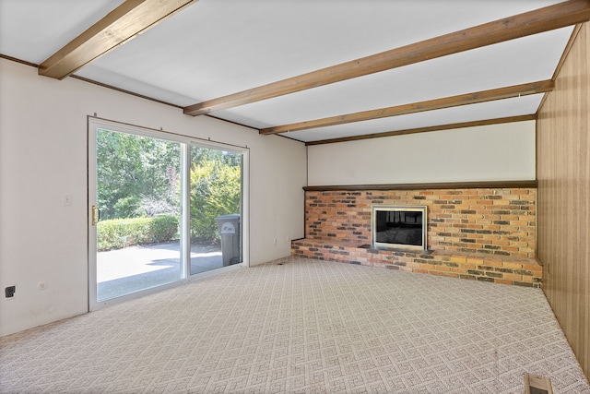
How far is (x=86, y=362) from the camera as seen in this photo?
226cm

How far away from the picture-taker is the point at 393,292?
3.85 meters

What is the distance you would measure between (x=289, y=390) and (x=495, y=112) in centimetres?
457

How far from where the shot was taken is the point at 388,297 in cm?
367

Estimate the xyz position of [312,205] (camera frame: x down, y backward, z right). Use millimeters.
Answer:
(176, -6551, 382)

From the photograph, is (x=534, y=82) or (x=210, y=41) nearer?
(x=210, y=41)

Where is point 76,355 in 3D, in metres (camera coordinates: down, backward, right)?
(1.21, -2.36, -1.67)

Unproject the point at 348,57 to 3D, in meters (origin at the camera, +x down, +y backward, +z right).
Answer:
(-1.23, -2.72, 0.47)

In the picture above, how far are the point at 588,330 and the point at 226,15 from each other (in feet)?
10.4

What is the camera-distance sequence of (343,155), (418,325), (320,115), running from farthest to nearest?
(343,155) → (320,115) → (418,325)

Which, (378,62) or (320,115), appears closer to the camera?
(378,62)

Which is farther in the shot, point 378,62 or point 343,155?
point 343,155

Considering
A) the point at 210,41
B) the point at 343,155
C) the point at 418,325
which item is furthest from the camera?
the point at 343,155

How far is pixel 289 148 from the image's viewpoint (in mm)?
6250

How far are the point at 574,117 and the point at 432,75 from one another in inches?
47.8

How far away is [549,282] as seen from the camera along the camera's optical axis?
3375 millimetres

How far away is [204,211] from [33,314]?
2216 millimetres

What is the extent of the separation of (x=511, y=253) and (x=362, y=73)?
375 centimetres

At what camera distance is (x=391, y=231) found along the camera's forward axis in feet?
18.4

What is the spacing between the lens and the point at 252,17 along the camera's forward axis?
6.86 ft

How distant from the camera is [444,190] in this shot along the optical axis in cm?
514

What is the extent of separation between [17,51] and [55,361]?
2.53 metres

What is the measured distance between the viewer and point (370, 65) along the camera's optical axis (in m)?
2.69
